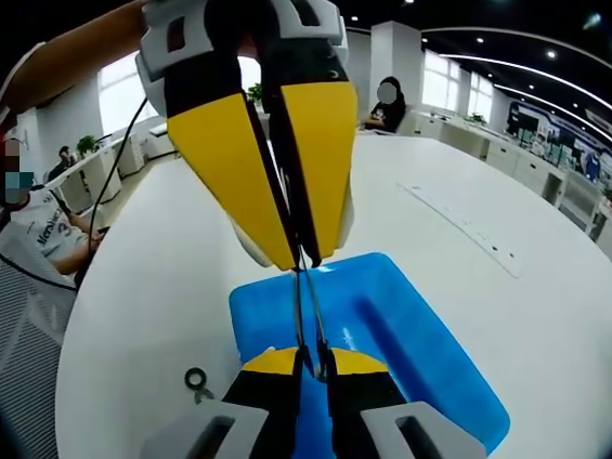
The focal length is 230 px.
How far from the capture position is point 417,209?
0.340m

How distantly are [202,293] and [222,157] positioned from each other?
0.195 meters

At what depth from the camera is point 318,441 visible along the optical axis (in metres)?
0.098

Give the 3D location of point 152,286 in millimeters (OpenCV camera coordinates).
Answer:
(-176, 61, 213)

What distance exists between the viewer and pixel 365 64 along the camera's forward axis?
3590 mm

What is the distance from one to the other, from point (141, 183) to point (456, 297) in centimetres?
71.2

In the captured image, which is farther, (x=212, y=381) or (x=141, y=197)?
(x=141, y=197)

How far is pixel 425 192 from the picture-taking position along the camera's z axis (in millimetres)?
394

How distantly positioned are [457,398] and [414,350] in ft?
0.170

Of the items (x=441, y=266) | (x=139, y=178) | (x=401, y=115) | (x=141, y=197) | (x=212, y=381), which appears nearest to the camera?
(x=212, y=381)

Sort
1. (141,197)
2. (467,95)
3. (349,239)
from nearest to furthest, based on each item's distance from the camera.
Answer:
(349,239)
(141,197)
(467,95)

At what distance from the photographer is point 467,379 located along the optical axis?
3.40 inches

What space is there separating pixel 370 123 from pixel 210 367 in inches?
94.67

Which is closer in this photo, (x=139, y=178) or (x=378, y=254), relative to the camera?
(x=378, y=254)

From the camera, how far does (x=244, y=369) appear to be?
7.8cm

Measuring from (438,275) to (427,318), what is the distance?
117 mm

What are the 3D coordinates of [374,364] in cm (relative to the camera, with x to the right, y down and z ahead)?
(2.8, 5.5, 8.0)

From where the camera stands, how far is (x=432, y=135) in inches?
102.74

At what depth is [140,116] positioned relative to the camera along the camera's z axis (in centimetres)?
311.7

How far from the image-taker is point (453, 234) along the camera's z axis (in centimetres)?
28.3

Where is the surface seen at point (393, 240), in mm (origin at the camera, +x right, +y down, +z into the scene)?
(110, 13, 273)

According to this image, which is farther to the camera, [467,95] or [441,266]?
[467,95]

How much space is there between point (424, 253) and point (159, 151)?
190.22 inches
